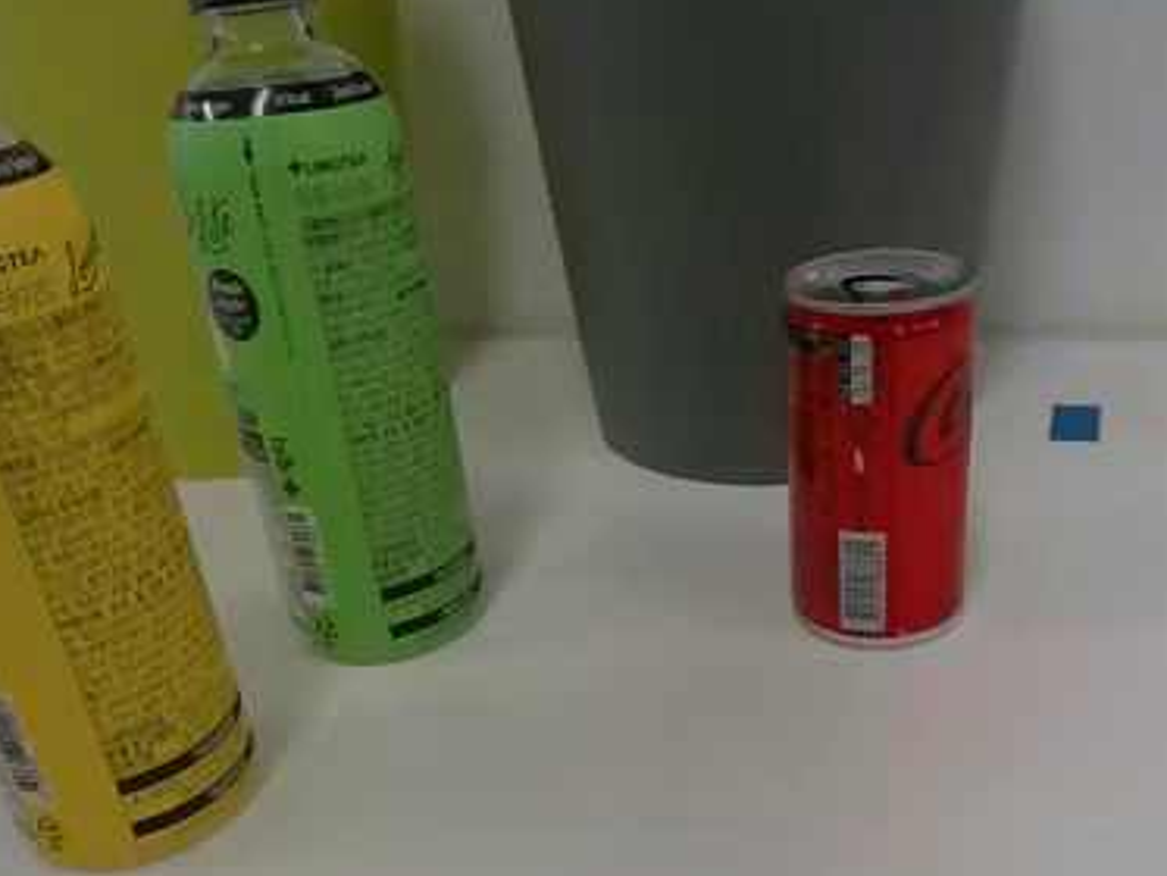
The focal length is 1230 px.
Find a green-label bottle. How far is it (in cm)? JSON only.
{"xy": [308, 251], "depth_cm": 31.6}
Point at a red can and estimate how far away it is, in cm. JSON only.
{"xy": [880, 370], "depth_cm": 31.8}
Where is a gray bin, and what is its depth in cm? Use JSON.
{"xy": [724, 35], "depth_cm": 37.8}
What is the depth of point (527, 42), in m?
0.42
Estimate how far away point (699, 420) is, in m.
0.46
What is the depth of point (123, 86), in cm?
43.1
